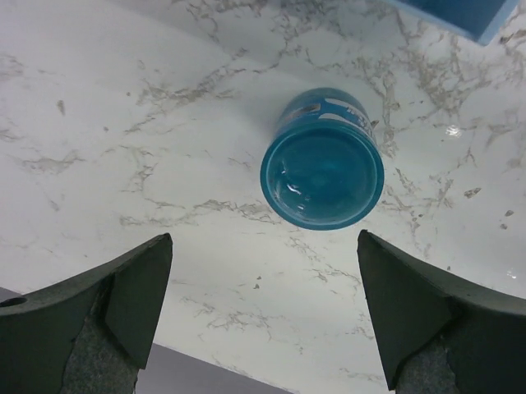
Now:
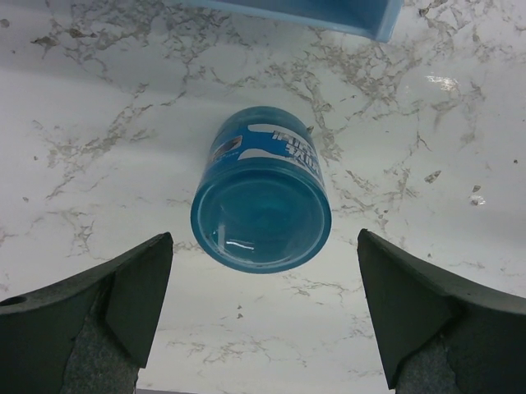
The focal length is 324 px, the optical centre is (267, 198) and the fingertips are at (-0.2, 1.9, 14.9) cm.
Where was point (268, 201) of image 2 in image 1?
[334, 160]
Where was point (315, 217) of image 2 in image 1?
[371, 188]
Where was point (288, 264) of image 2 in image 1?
[332, 225]
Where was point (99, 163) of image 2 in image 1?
[180, 111]
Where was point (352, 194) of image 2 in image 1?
[395, 192]
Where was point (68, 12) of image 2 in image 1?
out of view
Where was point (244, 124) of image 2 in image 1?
[321, 97]
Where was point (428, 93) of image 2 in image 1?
[488, 114]
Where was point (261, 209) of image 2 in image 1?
[324, 167]
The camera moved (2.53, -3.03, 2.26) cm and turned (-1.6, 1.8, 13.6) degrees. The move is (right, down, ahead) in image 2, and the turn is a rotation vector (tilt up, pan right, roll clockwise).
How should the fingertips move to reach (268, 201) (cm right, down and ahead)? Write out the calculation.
Same point in image 1: (334, 160)
Lens distortion: small
Corrected for the turn = (334, 160) rotated by (1.6, -1.8, -13.6) degrees = (312, 138)
Shift in y = 138 - 201 = -63 px
Pixels from centre = 138 - 198 = -60 px
Depth = (focal length * move down - pixels from centre * move ahead) / shift = (324 * (-3.03) - (-60) * 2.26) / (-63) = (-981.72 - (-135.6)) / (-63) = -846.12 / (-63) = 13.4 cm
Right of the camera = (x - centre x) * depth / focal length = (268 - 267) * 13.4 / 324 = 0.0 cm
Down from the camera = (y - centre y) * depth / focal length = (201 - 198) * 13.4 / 324 = 0.1 cm
From the fingertips = (right, down, depth) - fingertips = (0.0, 0.1, 13.4) - (-0.2, 1.9, 14.9) = (0.2, -1.8, -1.5) cm
Between the fingers? no
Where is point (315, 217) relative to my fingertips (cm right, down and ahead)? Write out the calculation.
Same point in image 1: (371, 188)
Lens distortion: small
Corrected for the turn = (371, 188) rotated by (1.6, -1.8, -13.6) degrees = (354, 156)
Shift in y = 156 - 217 = -61 px
Pixels from centre = 156 - 198 = -42 px
Depth = (focal length * move down - pixels from centre * move ahead) / shift = (324 * (-3.03) - (-42) * 2.26) / (-61) = (-981.72 - (-94.92)) / (-61) = -886.8 / (-61) = 14.5 cm
Right of the camera = (x - centre x) * depth / focal length = (315 - 267) * 14.5 / 324 = 2.1 cm
Down from the camera = (y - centre y) * depth / focal length = (217 - 198) * 14.5 / 324 = 0.9 cm
From the fingertips = (right, down, depth) - fingertips = (2.1, 0.9, 14.5) - (-0.2, 1.9, 14.9) = (2.3, -1.0, -0.4) cm
Between the fingers? maybe
